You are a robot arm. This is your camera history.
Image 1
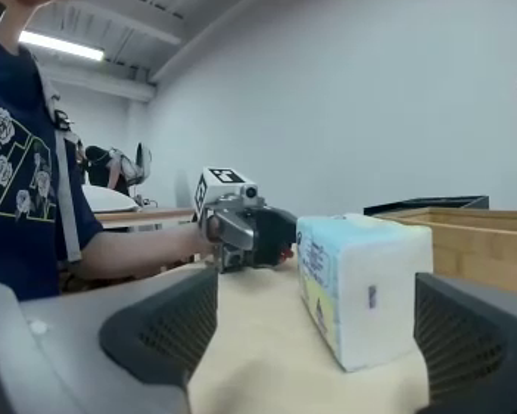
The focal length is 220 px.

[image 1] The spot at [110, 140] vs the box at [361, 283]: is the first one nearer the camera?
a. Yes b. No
b
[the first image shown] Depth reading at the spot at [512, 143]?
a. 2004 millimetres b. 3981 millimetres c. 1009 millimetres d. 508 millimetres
d
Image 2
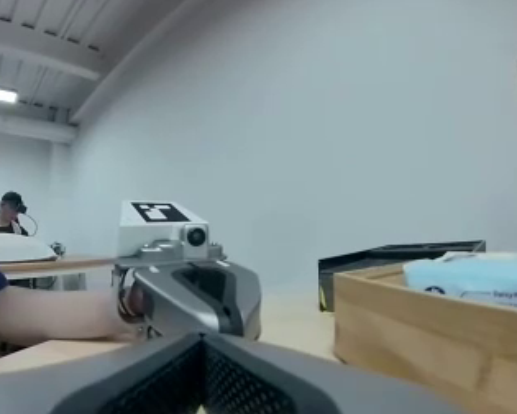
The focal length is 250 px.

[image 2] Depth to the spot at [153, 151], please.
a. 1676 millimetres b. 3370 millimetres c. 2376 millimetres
a
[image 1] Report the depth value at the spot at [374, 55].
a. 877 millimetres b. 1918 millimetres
a
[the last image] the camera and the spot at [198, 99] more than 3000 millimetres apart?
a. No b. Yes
a
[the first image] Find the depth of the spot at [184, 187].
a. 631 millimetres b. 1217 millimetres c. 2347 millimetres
c
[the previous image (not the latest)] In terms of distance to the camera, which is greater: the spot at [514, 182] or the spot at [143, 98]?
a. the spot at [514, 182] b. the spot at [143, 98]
b
